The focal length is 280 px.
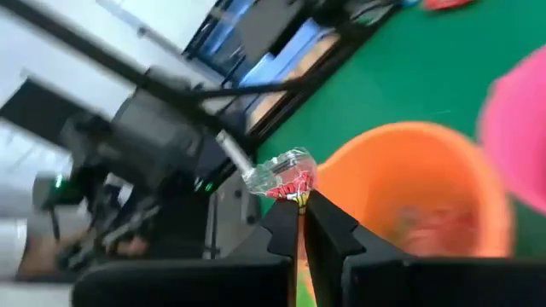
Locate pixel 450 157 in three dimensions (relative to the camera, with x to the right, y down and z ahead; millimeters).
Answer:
(131, 2, 209)

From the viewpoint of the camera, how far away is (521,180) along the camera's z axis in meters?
0.186

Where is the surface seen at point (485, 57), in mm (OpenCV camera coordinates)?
(270, -126, 356)

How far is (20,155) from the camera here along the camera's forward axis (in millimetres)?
2119

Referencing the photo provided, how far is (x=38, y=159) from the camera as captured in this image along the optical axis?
7.113 feet

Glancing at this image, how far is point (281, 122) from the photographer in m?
0.683

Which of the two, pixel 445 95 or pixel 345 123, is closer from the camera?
pixel 445 95

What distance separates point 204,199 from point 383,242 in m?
0.810

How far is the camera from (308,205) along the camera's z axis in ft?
0.296

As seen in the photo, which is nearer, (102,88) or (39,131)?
(39,131)

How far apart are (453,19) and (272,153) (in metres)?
0.422

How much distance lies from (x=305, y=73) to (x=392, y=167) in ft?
1.448

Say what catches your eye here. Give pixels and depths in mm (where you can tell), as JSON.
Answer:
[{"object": "orange bucket", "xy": [410, 188], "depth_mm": 293}, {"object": "red-printed candy", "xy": [281, 177]}]

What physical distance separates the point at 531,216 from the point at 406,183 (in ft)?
0.351

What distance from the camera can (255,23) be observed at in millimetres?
1078

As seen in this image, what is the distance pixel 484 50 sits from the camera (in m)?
0.363

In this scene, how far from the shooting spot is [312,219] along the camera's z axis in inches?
3.31

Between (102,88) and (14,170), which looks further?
(102,88)
